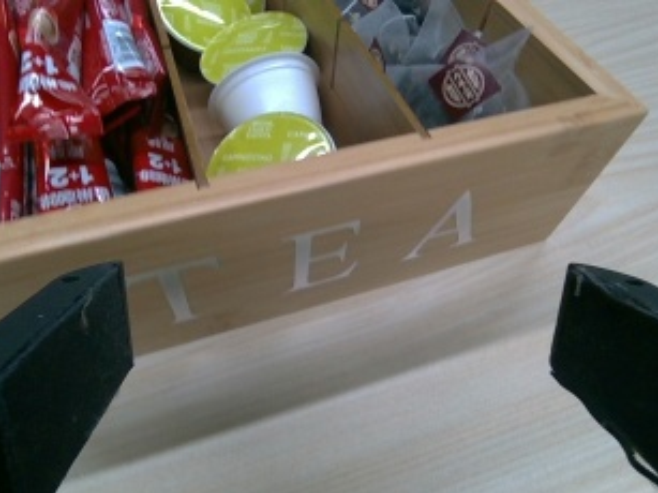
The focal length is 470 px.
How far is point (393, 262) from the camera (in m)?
0.18
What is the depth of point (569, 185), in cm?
17.8
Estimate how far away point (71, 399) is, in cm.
7.2
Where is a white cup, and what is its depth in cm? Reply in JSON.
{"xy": [271, 86], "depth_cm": 19.3}
